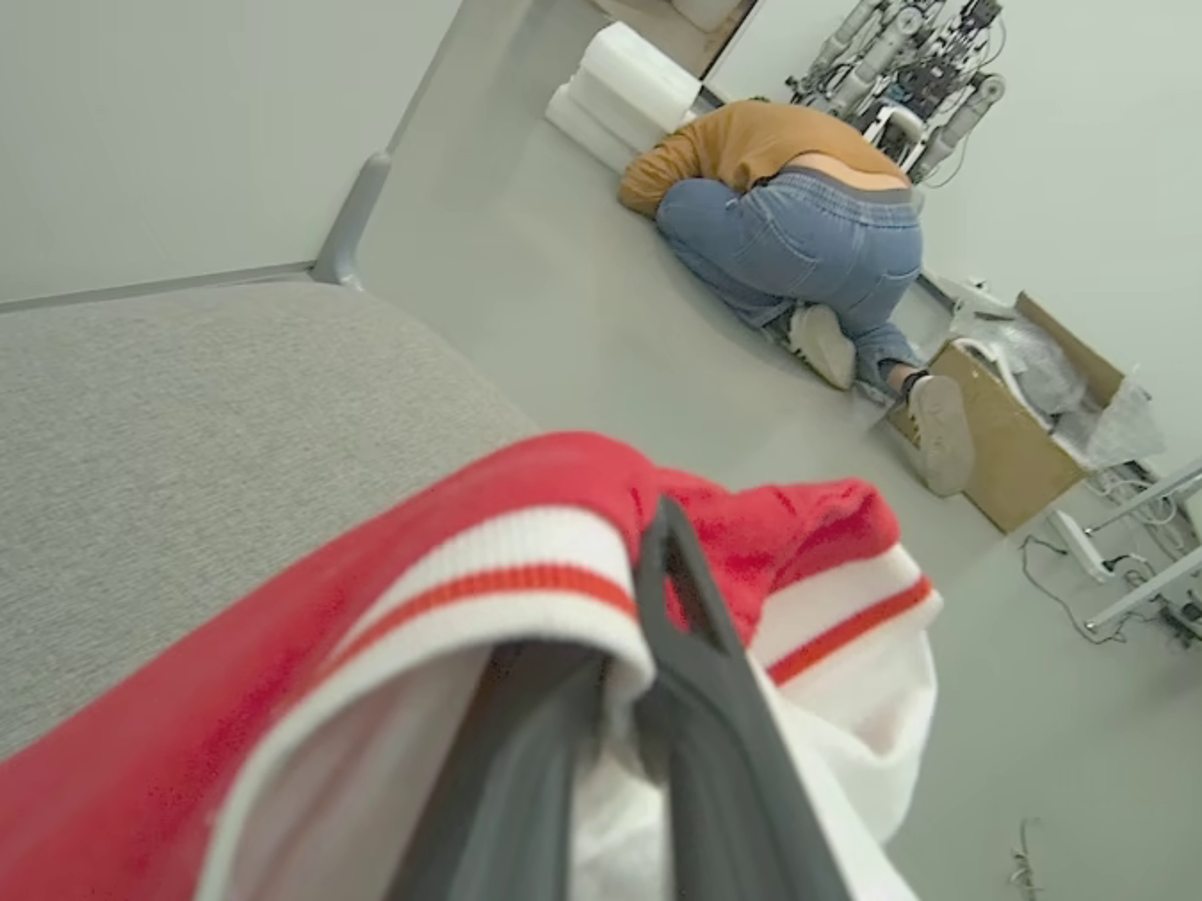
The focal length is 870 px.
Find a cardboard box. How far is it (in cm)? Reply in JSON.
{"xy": [1026, 472], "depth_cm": 201.4}
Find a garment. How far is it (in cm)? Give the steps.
Position in the image: (796, 241)
Opposite edges: (663, 236), (904, 291)
Size in the image = sqrt((904 - 663)^2 + (291 - 236)^2) = 247 px
Real size: about 56.3 cm
Depth = focal length * real size / size in the image = 870 * 56.3 / 247 = 198.3 cm
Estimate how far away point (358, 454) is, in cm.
43.8
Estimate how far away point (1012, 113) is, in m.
2.725
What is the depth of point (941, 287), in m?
2.823
